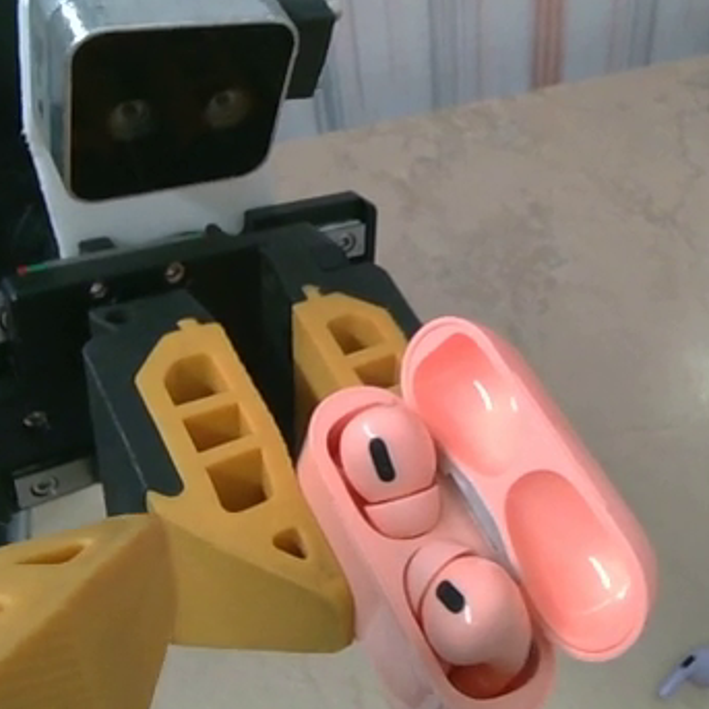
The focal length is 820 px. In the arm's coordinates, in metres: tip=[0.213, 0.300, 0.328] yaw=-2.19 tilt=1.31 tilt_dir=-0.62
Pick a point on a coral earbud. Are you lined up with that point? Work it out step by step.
Coral earbud: at (474, 621)
Spot straight below the gripper: (475, 671)
Offset right in the image ≈ -0.001 m
Offset up in the image ≈ 0.004 m
Image right, in the arm's axes = (cos(yaw), sin(yaw)) = (cos(-2.19), sin(-2.19)) = (-0.580, -0.814)
Image up, in the arm's axes = (-sin(yaw), cos(yaw)) = (0.814, -0.580)
Move = offset right * image right + offset up * image up = -0.001 * (-0.580, -0.814) + 0.004 * (0.814, -0.580) = (0.004, -0.002) m
New position = tip + move = (0.213, 0.300) + (0.004, -0.002) = (0.217, 0.298) m
Distance to move = sqrt(0.004^2 + (-0.002)^2) = 0.004 m
Lined up (within 0.02 m)? 0.004 < 0.02, so yes
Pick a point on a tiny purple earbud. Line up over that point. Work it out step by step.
Tiny purple earbud: at (705, 666)
Spot straight below the gripper: (475, 671)
Offset right in the image ≈ 0.108 m
Offset up in the image ≈ 0.109 m
Image right, in the arm's axes = (cos(yaw), sin(yaw)) = (cos(-2.19), sin(-2.19)) = (-0.580, -0.814)
Image up, in the arm's axes = (-sin(yaw), cos(yaw)) = (0.814, -0.580)
Move = offset right * image right + offset up * image up = 0.108 * (-0.580, -0.814) + 0.109 * (0.814, -0.580) = (0.026, -0.151) m
New position = tip + move = (0.213, 0.300) + (0.026, -0.151) = (0.239, 0.149) m
Distance to move = sqrt(0.026^2 + (-0.151)^2) = 0.153 m
Lined up already (within 0.02 m)? 0.153 >= 0.02, so no
